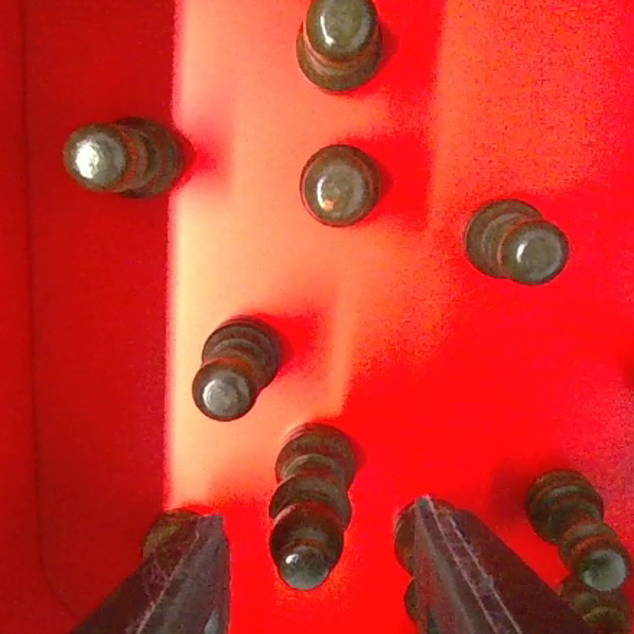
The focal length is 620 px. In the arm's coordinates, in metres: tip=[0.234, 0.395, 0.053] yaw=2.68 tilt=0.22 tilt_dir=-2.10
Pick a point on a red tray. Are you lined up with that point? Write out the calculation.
Red tray: pixel (25, 296)
Where the gripper would land: (335, 497)
Gap right in the picture ~ -0.064 m
Gap up in the picture ~ 0.033 m
Picture right, in the arm's axes = (cos(yaw), sin(yaw)) = (cos(2.68), sin(2.68)) = (-0.895, 0.445)
Picture up, in the arm's axes = (-sin(yaw), cos(yaw)) = (-0.445, -0.895)
Move = gap right * picture right + gap up * picture up = -0.064 * (-0.895, 0.445) + 0.033 * (-0.445, -0.895) = (0.043, -0.058) m
Target = tip + move = (0.234, 0.395) + (0.043, -0.058) = (0.277, 0.337) m
Length of the move = sqrt(0.043**2 + (-0.058)**2) = 0.072 m
Lined up (within 0.02 m)? 0.072 >= 0.02, so no
